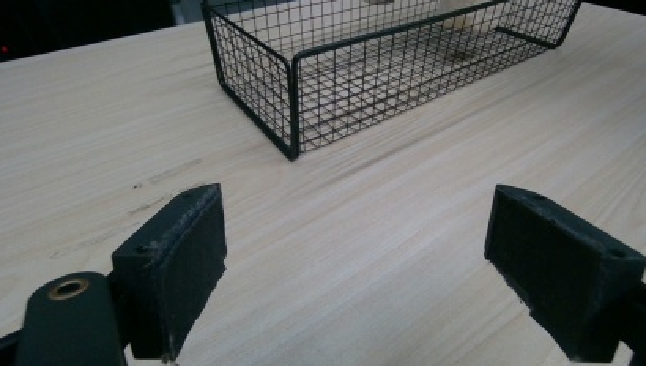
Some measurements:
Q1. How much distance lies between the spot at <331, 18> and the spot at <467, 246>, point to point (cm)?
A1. about 40.2 cm

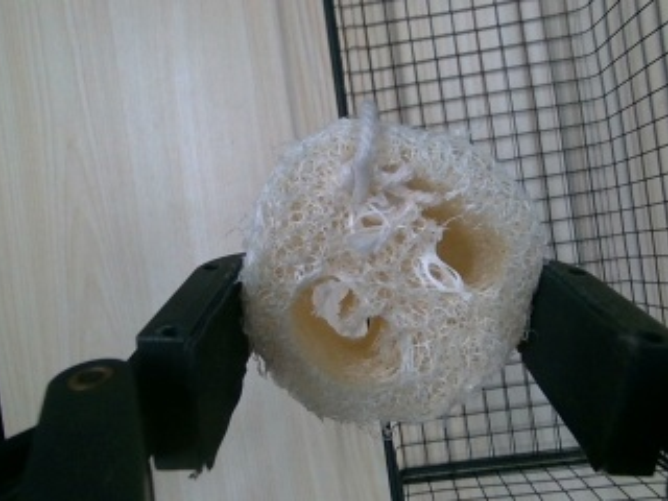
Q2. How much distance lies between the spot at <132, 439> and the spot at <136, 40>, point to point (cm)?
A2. about 28.8 cm

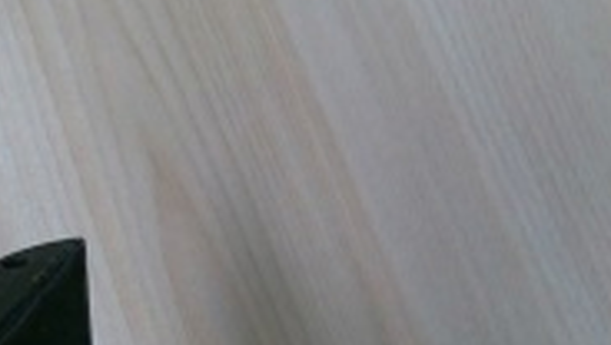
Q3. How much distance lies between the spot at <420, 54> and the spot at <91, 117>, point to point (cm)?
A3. about 7.6 cm

